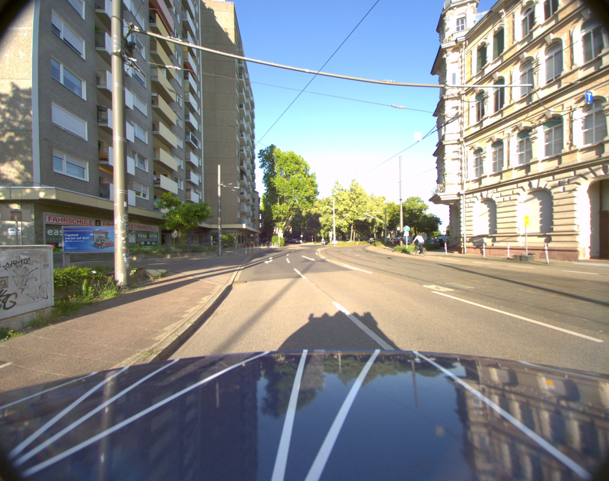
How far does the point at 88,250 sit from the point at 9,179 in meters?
9.83

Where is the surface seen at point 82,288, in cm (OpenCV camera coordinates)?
(-567, 116, 543)

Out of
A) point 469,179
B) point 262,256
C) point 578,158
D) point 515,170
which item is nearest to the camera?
point 578,158

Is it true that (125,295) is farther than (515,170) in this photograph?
No

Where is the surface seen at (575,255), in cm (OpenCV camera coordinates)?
(1402, 67, 1111)

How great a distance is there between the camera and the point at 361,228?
70717 millimetres

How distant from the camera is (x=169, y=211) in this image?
68.3 feet

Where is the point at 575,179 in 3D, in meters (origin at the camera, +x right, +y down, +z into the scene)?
(13.99, -3.26, 11.08)

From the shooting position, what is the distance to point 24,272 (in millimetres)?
3555

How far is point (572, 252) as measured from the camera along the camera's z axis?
11164 mm

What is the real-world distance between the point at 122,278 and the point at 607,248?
21.1m

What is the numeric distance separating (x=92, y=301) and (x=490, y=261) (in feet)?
63.1

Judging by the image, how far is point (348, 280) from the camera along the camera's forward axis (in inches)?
334

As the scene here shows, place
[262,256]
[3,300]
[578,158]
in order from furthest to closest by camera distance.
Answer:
[262,256] > [578,158] > [3,300]

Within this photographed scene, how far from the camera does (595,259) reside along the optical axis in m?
11.2

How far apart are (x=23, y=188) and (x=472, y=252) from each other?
28.6 meters

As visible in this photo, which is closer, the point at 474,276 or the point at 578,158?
the point at 474,276

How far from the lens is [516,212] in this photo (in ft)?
44.9

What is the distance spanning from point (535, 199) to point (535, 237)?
2307mm

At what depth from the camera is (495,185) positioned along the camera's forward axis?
14.7 meters

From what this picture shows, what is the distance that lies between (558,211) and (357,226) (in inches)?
2274

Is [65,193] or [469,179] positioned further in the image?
[469,179]

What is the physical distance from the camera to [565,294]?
5.95 m
